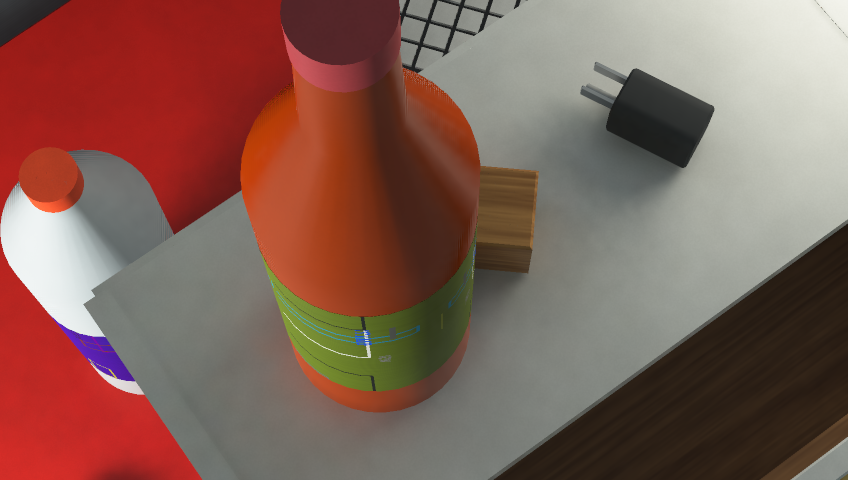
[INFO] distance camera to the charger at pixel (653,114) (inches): 28
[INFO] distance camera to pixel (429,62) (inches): 46
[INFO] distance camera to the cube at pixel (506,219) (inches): 27
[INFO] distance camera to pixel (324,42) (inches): 16
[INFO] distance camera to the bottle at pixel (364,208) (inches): 19
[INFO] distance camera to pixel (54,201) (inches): 33
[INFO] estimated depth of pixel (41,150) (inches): 33
